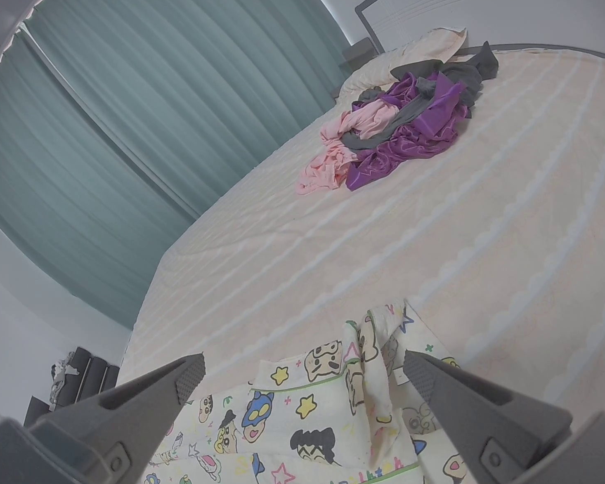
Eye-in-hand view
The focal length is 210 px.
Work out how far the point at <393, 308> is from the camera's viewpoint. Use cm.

18.9 cm

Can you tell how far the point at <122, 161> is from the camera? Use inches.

47.2 in

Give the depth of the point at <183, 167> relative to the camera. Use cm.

136.3 cm

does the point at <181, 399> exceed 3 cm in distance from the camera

yes

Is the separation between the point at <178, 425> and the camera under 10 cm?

no

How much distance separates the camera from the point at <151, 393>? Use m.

0.049 m

